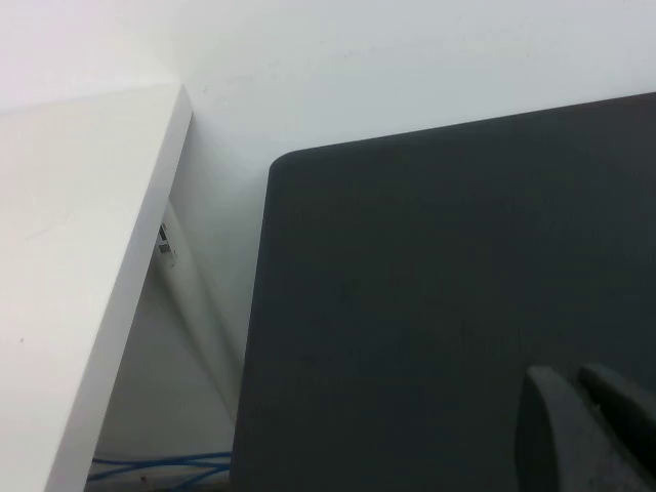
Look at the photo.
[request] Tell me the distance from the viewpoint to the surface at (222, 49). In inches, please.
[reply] ~21.4 in
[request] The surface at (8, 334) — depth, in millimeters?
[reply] ~388 mm
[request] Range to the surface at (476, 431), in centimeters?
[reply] ~37.8 cm
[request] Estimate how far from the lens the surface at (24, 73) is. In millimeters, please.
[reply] ~557 mm
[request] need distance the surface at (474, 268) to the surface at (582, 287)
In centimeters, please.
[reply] ~7.6 cm
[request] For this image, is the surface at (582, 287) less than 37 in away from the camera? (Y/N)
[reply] Y
